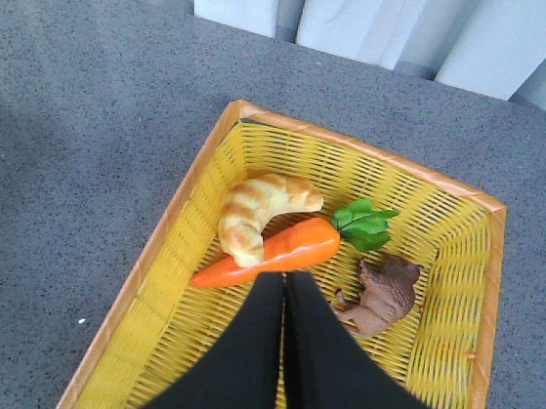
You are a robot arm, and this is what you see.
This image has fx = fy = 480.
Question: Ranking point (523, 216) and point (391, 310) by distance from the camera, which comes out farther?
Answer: point (523, 216)

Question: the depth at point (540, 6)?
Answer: ~18.4 in

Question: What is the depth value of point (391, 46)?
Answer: ~22.2 in

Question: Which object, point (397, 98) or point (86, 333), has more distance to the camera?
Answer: point (397, 98)

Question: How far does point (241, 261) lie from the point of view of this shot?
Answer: ~16.0 in

